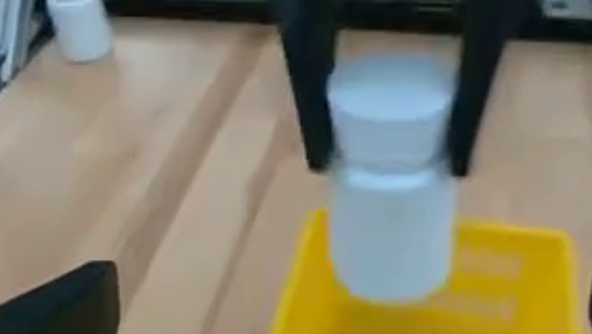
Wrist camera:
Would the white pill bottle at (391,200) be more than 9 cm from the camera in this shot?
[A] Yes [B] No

A

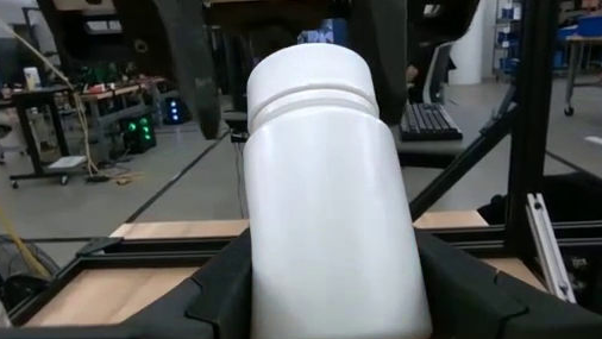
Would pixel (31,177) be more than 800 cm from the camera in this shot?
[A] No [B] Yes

A

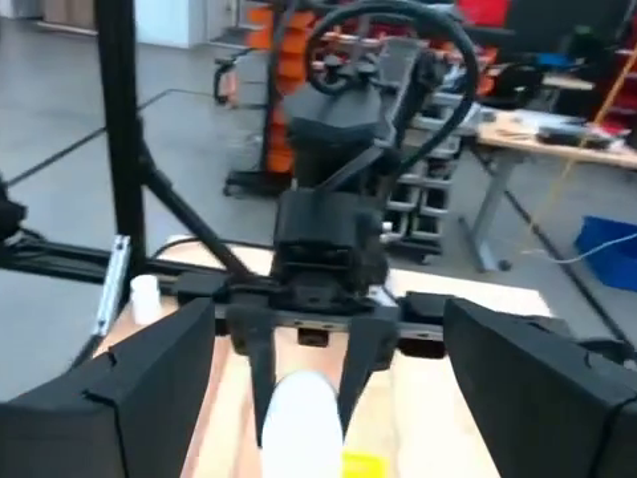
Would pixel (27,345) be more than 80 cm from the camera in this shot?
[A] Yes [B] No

A

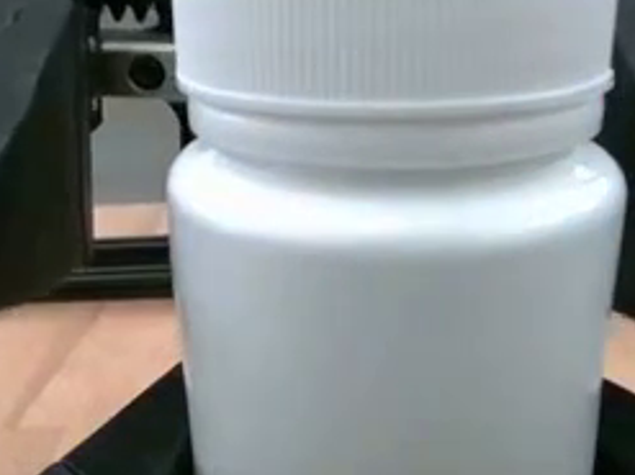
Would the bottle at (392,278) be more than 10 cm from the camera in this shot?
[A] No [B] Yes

A

